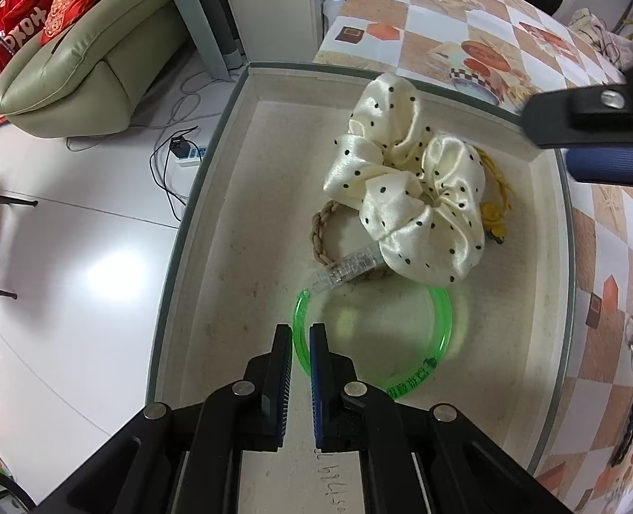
Depth of the surface at (242,282) from the viewer, in cm?
14.9 centimeters
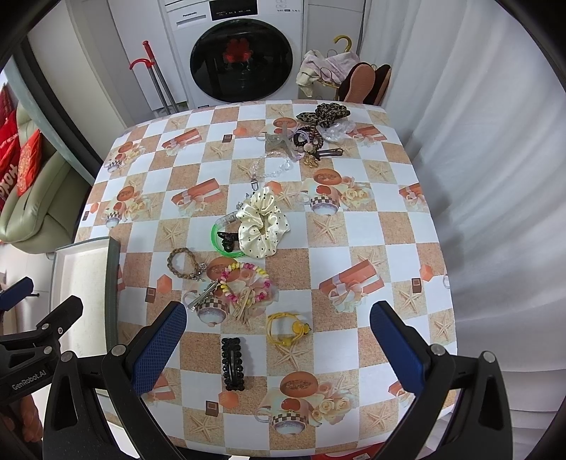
Depth of the surface at (325,410) from the viewer, in cm?
23.7 centimeters
